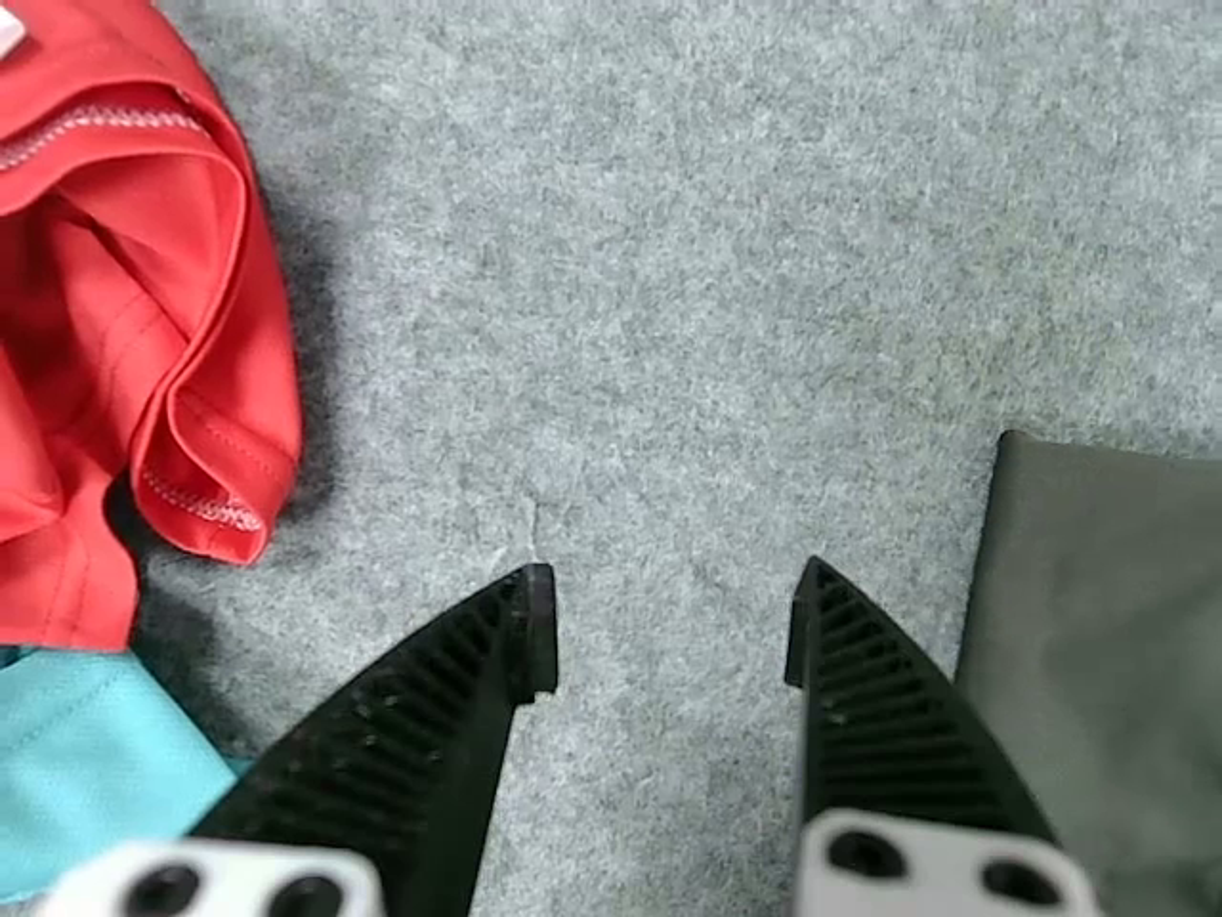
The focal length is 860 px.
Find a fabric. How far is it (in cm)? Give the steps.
Pixel: (1093, 640)
Edges: (1089, 449), (1089, 868)
Apparent span = 868 − 449 = 419 px
Real span ≈ 13.0 cm
Distance = focal length × real span ÷ apparent span = 860 × 13.0 ÷ 419 = 26.7 cm
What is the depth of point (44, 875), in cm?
19.8
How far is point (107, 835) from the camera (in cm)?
20.4
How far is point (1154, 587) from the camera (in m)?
0.259
